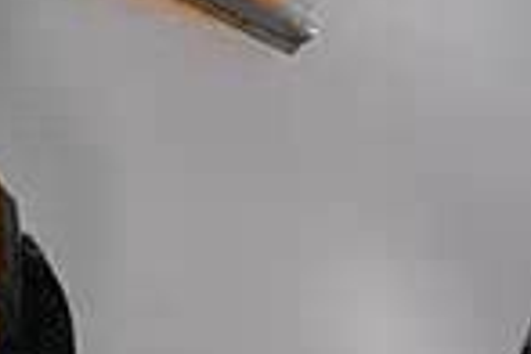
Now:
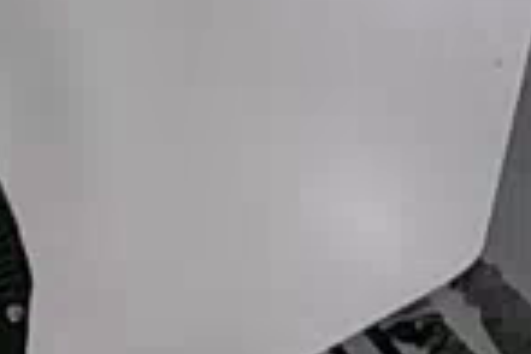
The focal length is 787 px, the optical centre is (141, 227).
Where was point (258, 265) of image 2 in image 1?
out of view
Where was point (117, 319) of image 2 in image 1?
out of view
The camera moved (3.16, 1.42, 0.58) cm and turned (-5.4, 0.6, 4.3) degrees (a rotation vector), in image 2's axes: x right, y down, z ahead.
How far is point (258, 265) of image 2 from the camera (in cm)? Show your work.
Match in image 1: out of view, so can't triangulate
Depth by eye ≈ 67.7 cm
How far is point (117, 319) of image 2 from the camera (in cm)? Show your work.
Match in image 1: out of view, so can't triangulate
Depth by eye ≈ 63.9 cm
